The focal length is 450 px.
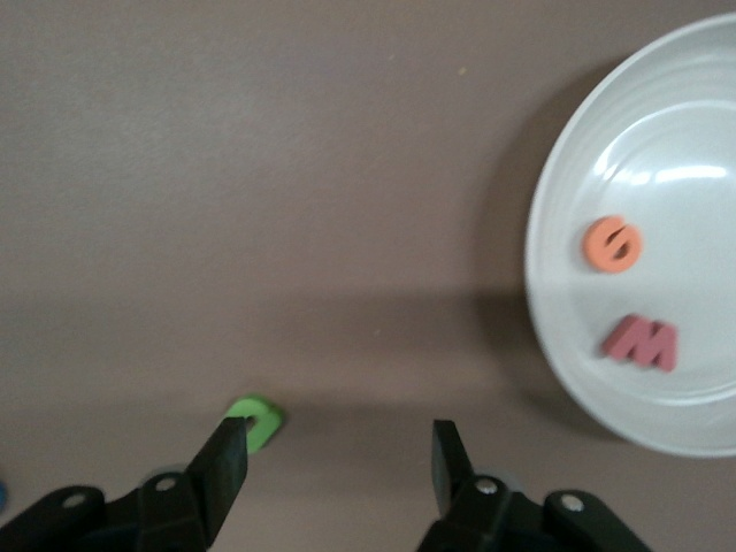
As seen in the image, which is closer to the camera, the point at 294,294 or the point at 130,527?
the point at 130,527

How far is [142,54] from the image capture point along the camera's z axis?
19.8 cm

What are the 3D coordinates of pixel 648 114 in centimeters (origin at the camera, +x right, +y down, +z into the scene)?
(13.0, -7.7, 20.7)

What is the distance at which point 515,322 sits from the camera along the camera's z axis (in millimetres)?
224

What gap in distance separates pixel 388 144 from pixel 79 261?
15.5 centimetres

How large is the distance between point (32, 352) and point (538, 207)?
245 millimetres

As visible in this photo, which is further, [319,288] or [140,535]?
[319,288]

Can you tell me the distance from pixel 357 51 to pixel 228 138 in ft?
0.23

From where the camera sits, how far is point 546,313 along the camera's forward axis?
0.21 metres

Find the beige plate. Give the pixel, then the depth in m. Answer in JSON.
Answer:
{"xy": [690, 207], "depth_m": 0.217}

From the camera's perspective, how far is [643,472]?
0.24 metres

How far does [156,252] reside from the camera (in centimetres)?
20.9

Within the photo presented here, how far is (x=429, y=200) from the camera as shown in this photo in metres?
0.21

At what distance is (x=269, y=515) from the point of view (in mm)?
230

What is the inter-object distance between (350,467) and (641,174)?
20.5cm

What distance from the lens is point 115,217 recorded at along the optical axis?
0.21 m

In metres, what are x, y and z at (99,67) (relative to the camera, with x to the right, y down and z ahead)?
(-0.122, -0.095, 0.198)
